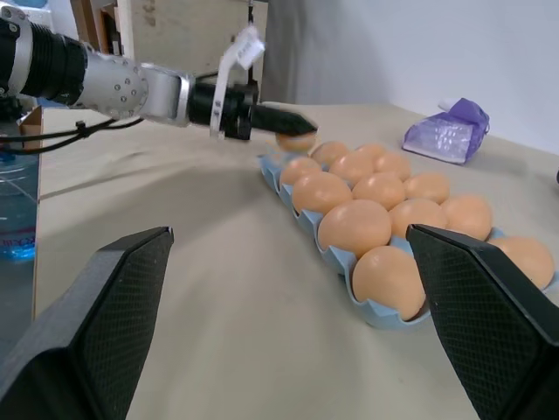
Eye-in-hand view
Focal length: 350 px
Q1. Give the pixel coordinates of the held egg. If it isn't there, say "N/A".
A1. column 296, row 141

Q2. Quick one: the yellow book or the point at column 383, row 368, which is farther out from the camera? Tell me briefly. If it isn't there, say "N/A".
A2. N/A

Q3. Please give distance of the point at column 370, row 384 from the point at column 460, row 136. I need it in millimeters. Tell me briefly.
A3. 450 mm or so.

